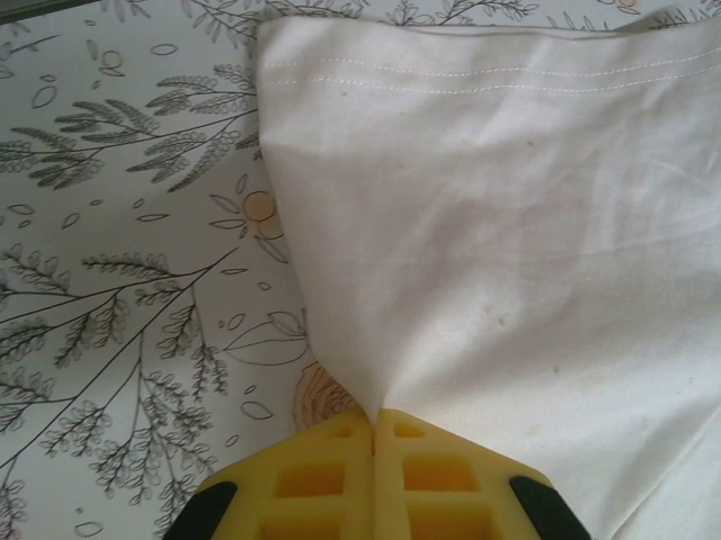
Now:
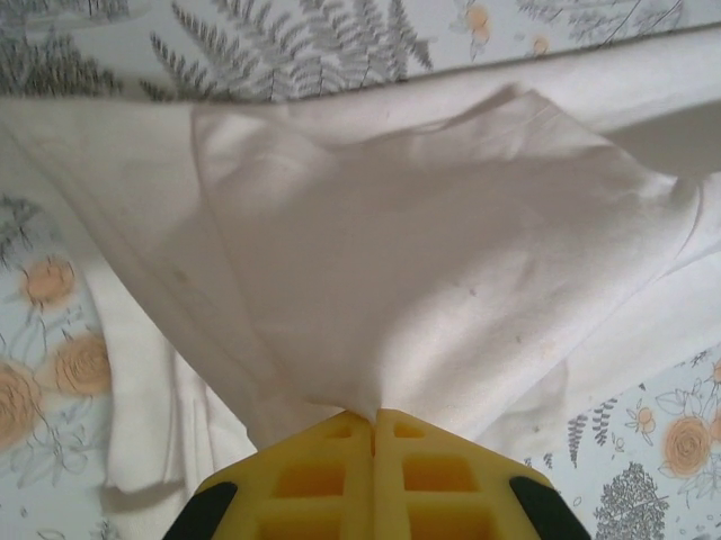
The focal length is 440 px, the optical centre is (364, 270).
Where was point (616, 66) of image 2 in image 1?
out of view
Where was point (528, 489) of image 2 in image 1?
on the gripper
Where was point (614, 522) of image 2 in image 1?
out of view
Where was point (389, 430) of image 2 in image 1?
on the gripper
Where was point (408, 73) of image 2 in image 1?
out of view
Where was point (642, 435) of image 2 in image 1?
out of view
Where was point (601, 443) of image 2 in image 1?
out of view
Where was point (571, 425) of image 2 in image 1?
out of view
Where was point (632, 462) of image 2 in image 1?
out of view
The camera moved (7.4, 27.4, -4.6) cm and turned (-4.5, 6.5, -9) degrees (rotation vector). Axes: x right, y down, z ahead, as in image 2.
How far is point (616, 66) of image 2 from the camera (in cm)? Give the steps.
In image 1: out of view, so can't triangulate
Depth ≈ 26.2 cm
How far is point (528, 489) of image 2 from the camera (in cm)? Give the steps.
In image 1: it moves with the camera, so can't triangulate
Depth ≈ 6.1 cm
